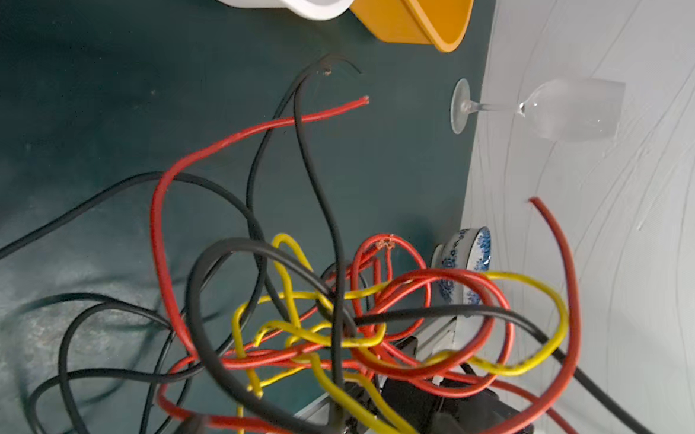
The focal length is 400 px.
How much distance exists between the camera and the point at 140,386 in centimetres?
20.8

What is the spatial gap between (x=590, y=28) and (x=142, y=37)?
2.108ft

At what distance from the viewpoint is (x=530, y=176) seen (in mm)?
657

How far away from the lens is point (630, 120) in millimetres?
589

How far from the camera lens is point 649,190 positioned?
0.582 m

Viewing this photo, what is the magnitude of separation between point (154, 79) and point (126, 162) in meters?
0.041

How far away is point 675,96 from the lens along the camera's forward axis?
56.3 centimetres

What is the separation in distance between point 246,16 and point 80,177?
0.126 meters

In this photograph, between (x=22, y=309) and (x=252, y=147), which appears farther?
(x=252, y=147)

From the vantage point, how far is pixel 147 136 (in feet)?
0.615

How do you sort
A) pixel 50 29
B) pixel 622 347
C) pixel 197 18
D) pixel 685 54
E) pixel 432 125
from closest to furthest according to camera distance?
pixel 50 29, pixel 197 18, pixel 432 125, pixel 685 54, pixel 622 347

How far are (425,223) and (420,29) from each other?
0.897 ft

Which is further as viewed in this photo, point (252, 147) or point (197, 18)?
point (252, 147)

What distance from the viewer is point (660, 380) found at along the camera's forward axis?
585 mm

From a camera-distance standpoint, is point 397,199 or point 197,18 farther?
point 397,199

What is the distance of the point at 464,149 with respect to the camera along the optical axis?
1.994 ft

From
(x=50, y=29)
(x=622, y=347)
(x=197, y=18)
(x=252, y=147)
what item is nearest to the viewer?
(x=50, y=29)

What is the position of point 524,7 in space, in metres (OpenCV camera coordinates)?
(0.273, -0.308, 0.648)

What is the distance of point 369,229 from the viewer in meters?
0.400

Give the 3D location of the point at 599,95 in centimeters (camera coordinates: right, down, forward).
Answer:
(26.9, -12.3, 45.4)

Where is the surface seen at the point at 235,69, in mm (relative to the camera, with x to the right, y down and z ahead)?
(-66, -80, 226)

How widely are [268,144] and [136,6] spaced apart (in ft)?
0.352

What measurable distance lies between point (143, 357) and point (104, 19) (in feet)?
0.515
